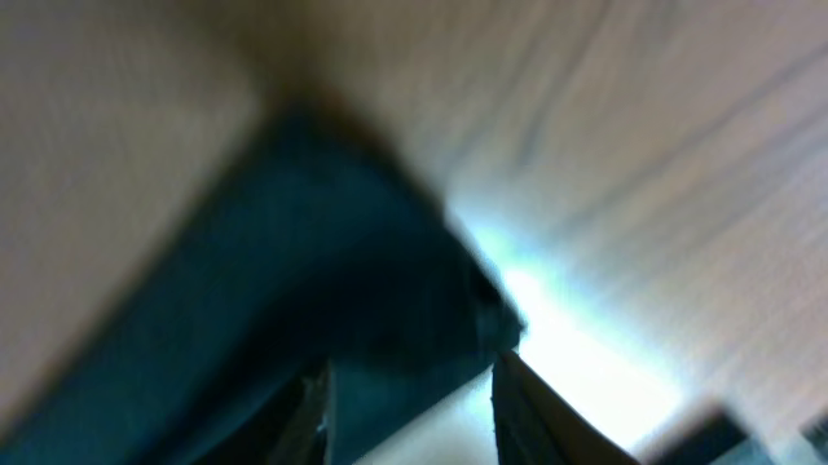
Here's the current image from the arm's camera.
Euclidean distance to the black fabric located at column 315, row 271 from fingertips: 0.093m
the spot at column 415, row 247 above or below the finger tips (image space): above
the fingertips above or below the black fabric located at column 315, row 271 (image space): below
